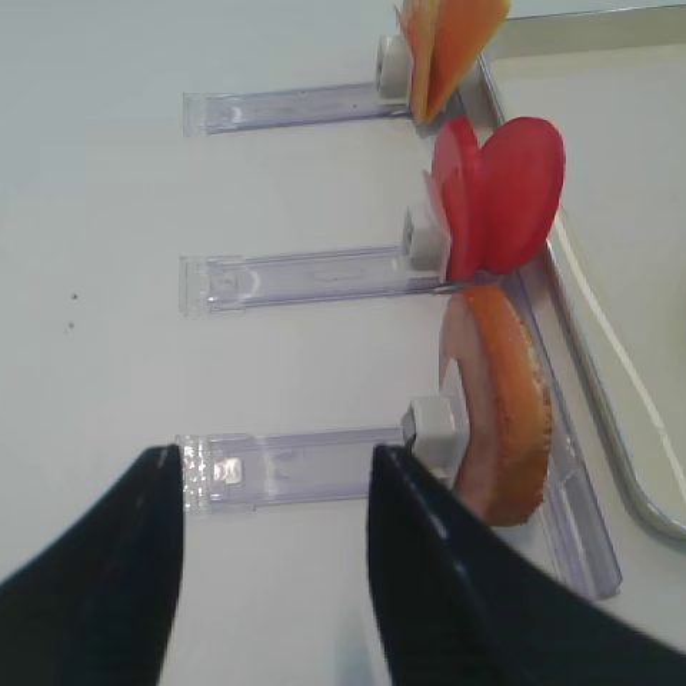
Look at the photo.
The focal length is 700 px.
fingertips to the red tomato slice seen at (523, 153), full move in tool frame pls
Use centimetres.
Head 12.3 cm to the right, 1.8 cm up and 23.7 cm forward.
